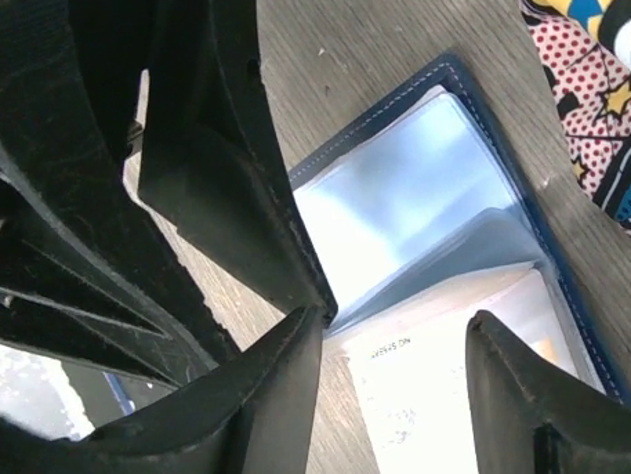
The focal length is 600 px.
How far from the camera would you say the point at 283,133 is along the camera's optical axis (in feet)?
0.85

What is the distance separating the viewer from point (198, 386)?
0.318 ft

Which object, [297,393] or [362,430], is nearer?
[297,393]

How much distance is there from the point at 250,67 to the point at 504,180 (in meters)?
0.09

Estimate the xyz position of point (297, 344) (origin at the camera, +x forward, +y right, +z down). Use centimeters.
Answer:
(11.8, -0.3, 2.1)

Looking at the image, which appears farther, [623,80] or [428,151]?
[428,151]

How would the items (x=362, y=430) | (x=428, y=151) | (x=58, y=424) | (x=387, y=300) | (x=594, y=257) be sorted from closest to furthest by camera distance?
(x=594, y=257) < (x=428, y=151) < (x=387, y=300) < (x=362, y=430) < (x=58, y=424)

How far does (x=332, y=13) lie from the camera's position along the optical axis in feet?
0.76

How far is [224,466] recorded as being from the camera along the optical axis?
0.07 metres

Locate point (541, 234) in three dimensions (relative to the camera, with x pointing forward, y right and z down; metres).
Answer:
(0.189, 0.075, -0.001)

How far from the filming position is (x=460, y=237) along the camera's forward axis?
0.651ft

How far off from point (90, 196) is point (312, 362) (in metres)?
0.06

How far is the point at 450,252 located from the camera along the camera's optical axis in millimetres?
202

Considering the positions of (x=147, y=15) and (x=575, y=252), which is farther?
(x=575, y=252)

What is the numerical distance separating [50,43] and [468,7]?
0.13 meters

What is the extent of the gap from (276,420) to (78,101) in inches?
2.82

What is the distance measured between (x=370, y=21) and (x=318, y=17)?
2.6cm

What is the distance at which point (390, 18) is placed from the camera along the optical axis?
0.21 metres

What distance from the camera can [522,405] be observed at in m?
0.08

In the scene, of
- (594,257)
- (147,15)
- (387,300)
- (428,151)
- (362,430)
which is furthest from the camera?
(362,430)

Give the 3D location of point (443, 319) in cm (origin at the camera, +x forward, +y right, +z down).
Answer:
(20.4, 4.5, 2.9)

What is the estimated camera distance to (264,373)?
10.0 centimetres

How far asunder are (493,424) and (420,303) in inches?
4.48
